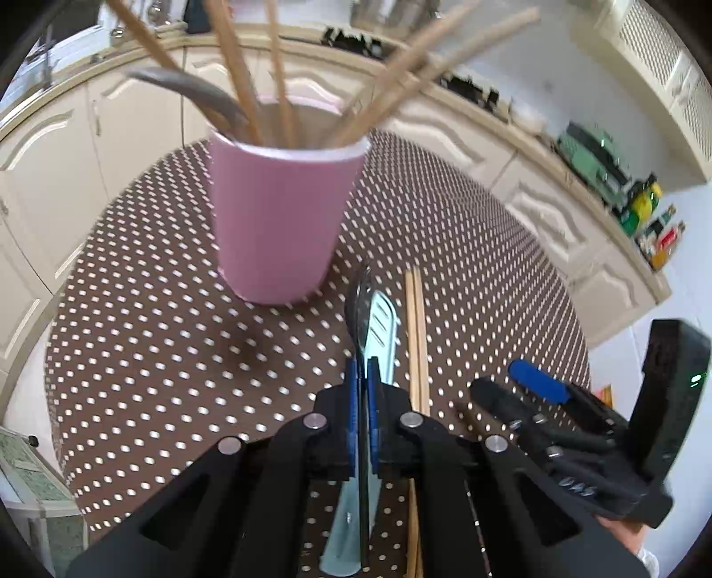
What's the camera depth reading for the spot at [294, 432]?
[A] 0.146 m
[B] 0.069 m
[B] 0.069 m
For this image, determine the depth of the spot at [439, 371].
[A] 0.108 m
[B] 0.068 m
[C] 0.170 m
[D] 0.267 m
[C] 0.170 m
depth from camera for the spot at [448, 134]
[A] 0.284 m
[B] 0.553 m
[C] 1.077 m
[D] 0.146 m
[B] 0.553 m
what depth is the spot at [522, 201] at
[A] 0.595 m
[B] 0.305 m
[A] 0.595 m
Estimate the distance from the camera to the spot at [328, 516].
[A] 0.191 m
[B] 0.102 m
[B] 0.102 m
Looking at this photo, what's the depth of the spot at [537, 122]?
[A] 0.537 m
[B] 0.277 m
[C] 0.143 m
[A] 0.537 m
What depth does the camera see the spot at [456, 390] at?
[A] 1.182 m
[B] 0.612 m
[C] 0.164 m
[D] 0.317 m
[C] 0.164 m
